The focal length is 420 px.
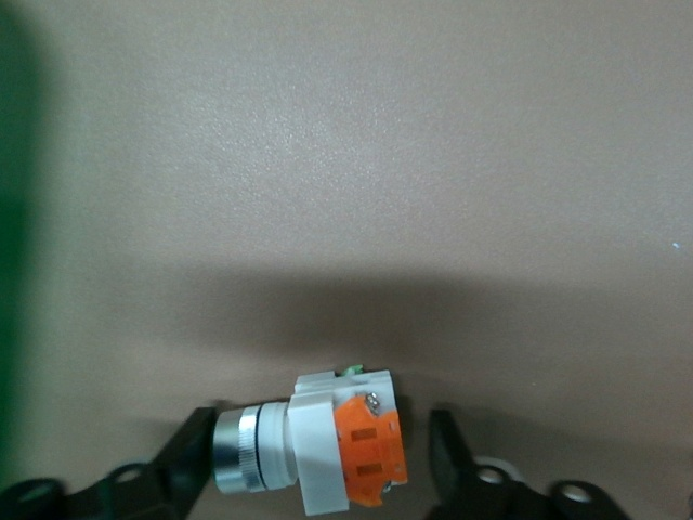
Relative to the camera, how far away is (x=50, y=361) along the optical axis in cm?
15.3

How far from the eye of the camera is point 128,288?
15.0cm

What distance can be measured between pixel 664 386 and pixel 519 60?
0.132 meters

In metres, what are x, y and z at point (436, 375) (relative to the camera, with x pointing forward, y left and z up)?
(0.156, -0.032, -0.041)

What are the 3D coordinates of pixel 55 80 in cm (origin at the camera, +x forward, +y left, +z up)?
(14.1, 10.0, 6.3)

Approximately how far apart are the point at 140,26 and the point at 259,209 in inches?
2.84

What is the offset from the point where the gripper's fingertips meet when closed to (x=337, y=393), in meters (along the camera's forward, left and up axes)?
(-0.029, -0.006, 0.021)

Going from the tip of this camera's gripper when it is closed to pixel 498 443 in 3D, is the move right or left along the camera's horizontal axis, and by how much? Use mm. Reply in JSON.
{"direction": "right", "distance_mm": 67}

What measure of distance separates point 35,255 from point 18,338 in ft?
0.102

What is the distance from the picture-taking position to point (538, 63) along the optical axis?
0.143 meters

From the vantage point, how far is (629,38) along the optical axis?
0.468 ft

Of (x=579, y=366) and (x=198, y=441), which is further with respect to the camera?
(x=579, y=366)

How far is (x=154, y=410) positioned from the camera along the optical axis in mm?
156

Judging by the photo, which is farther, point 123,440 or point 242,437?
point 123,440

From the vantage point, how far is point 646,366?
0.157 m

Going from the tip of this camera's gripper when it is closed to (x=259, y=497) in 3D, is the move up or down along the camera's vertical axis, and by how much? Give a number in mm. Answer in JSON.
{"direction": "down", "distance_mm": 28}

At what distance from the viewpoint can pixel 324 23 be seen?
0.140 m

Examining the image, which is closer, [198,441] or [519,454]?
[198,441]

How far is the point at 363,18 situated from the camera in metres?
0.141

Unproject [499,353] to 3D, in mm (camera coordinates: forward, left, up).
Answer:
(155, -56, -33)

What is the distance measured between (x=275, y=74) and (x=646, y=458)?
0.199m

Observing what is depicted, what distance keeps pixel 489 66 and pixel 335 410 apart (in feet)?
0.413

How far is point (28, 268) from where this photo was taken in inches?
5.82

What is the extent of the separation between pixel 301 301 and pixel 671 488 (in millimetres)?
161

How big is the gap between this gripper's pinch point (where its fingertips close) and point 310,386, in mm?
29
